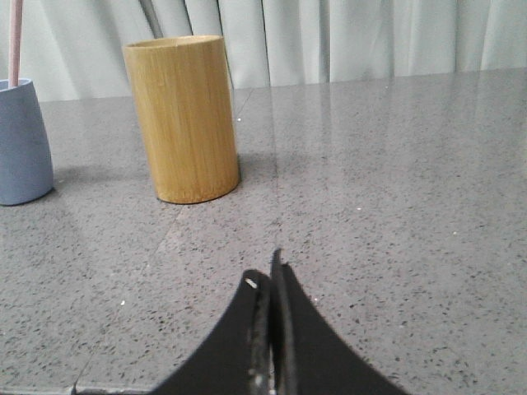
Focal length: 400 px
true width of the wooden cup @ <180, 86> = 77 mm
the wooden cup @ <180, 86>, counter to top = 130 mm
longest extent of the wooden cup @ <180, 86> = 151 mm
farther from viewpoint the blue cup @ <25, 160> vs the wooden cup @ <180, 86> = The blue cup
